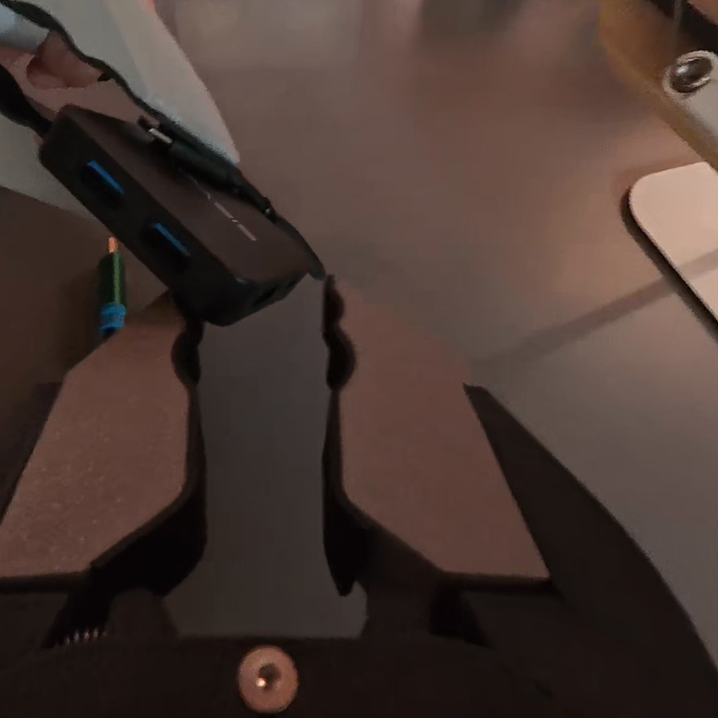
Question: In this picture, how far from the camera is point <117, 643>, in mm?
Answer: 51 millimeters

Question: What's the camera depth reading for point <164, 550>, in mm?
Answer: 67 millimeters

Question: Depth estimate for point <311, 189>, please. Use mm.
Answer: 258 millimeters

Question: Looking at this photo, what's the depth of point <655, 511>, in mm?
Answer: 222 millimeters

